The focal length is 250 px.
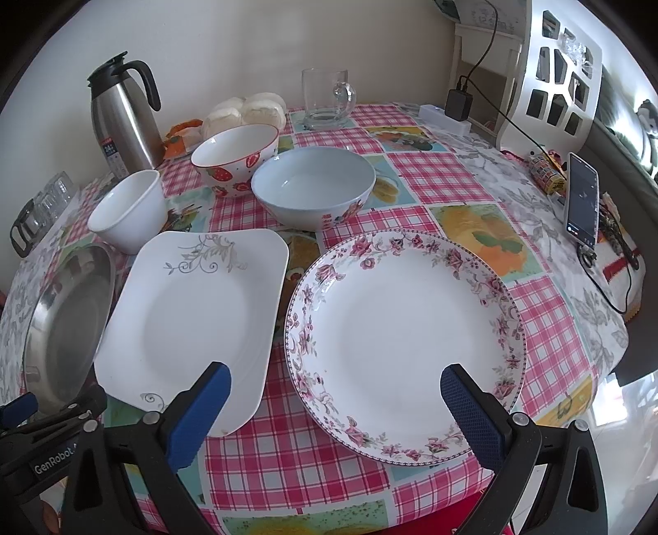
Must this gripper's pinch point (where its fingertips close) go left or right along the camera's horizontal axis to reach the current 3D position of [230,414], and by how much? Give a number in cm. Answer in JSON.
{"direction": "left", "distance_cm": 6.5}

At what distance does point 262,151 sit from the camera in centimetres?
23.4

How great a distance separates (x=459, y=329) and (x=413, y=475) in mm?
117

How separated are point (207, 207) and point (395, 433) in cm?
31.4

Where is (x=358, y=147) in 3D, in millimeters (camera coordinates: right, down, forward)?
(38, -219, 341)

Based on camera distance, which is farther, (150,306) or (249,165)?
(249,165)

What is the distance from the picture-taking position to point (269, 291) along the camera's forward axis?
0.600ft

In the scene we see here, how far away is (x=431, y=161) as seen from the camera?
0.327 m

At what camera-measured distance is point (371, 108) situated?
18.07 inches

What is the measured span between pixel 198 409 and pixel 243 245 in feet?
0.526

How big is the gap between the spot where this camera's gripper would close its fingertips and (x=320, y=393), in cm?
3.8

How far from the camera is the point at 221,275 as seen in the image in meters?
0.212

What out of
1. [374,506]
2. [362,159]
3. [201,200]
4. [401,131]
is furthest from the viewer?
[401,131]

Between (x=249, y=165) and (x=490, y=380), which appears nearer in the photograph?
(x=490, y=380)

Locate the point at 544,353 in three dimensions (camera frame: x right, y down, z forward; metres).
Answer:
(0.198, 0.059, 0.170)

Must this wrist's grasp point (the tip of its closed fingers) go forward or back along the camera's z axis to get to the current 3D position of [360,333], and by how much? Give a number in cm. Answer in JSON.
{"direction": "forward", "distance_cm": 5.6}

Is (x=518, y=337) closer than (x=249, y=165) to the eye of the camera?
Yes

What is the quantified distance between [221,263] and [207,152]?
0.174 metres

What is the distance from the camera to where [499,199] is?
0.286 m

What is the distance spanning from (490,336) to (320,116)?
432mm

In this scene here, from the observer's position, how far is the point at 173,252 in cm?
21.3

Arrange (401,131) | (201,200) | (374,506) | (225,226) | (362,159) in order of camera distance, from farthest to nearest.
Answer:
(401,131) > (201,200) > (225,226) > (362,159) > (374,506)

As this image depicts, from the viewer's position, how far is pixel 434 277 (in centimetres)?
20.7

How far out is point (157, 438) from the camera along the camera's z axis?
0.053 m

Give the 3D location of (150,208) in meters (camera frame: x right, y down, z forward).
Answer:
(-0.212, -0.095, 0.224)

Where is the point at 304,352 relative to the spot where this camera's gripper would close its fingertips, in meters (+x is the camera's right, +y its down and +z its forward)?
(-0.021, 0.005, 0.035)

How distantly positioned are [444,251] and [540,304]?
0.129 metres
